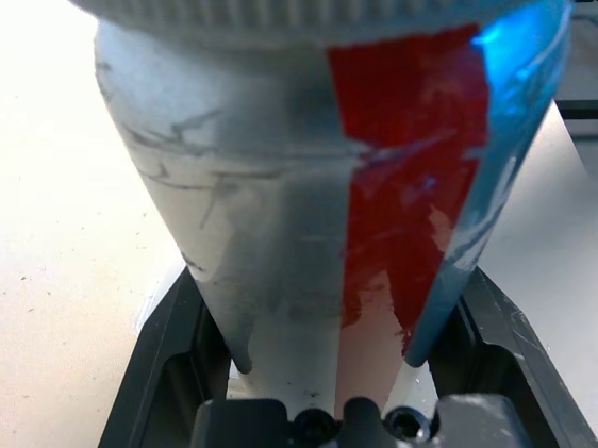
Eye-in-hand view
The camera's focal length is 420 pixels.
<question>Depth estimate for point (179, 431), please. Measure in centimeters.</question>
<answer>8.0 centimetres.</answer>
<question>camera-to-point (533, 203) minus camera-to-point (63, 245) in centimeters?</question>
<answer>4.3 centimetres.</answer>
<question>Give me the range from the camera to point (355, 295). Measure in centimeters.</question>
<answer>6.8 centimetres.</answer>
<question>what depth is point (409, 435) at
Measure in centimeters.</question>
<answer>6.3 centimetres.</answer>
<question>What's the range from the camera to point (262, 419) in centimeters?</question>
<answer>6.1 centimetres.</answer>
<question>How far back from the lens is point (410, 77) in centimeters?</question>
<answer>4.5 centimetres.</answer>
